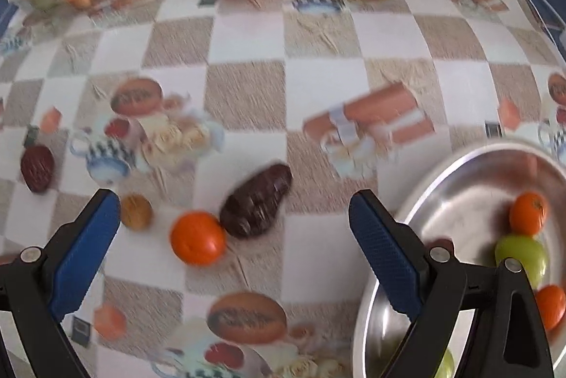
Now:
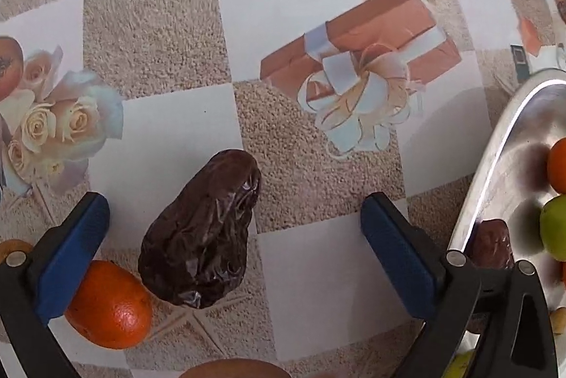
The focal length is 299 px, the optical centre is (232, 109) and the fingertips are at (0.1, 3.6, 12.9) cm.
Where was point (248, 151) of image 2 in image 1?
[288, 166]
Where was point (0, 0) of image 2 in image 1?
[145, 53]
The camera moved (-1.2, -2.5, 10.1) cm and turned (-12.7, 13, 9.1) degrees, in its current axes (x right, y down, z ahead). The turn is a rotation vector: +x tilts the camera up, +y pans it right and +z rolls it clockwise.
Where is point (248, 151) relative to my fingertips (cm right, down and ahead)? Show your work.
In image 1: (288, 166)
Lens distortion: small
With the camera's turn undone = (288, 166) rotated by (12.7, -13, -9.1) degrees = (222, 95)
Parallax in y = 95 − 151 = -56 px
Pixels from centre = 95 − 109 = -14 px
Depth = (focal length × move down − pixels from centre × move ahead) ÷ parallax = (299 × (-2.5) − (-14) × 10.1) ÷ (-56) = (-747.5 − (-141.4)) ÷ (-56) = -606.1 ÷ (-56) = 10.8 cm
Right of the camera = (x − centre x) × depth ÷ focal length = (248 − 232) × 10.8 ÷ 299 = 0.6 cm
Down from the camera = (y − centre y) × depth ÷ focal length = (151 − 109) × 10.8 ÷ 299 = 1.5 cm
Offset = (right, down, depth) − fingertips = (0.6, 1.5, 10.8) − (0.1, 3.6, 12.9) = (0.5, -2.1, -2.1) cm
Between the fingers? no
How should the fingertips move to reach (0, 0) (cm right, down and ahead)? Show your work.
In image 1: (145, 53)
Lens distortion: too large to triangulate
Depth ≈ 13.8 cm
Right of the camera ≈ -14.7 cm
Down from the camera ≈ -7.0 cm
Offset = (right, down, depth) − fingertips = (-14.7, -7.0, 13.8) − (0.1, 3.6, 12.9) = (-14.8, -10.6, 0.9) cm
Between the fingers? no
